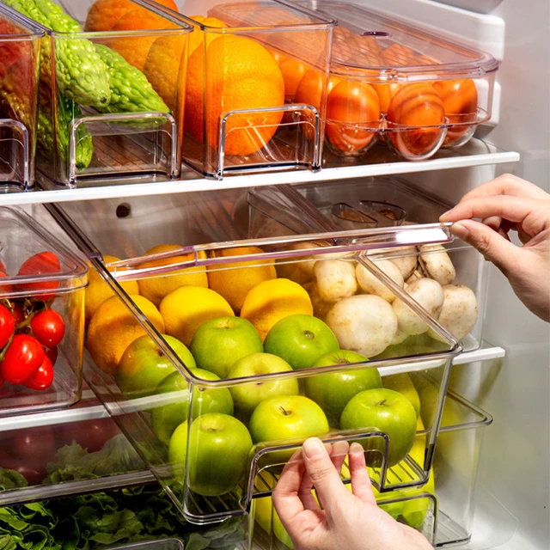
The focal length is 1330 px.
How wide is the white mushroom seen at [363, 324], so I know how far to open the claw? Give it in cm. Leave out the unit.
6.0

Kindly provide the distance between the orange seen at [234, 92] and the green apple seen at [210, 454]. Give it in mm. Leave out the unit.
304

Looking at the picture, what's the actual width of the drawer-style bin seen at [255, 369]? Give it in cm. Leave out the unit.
22.1

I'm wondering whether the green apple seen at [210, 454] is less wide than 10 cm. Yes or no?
Yes

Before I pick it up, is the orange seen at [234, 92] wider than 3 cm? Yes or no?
Yes

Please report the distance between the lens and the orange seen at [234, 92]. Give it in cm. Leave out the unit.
110.8

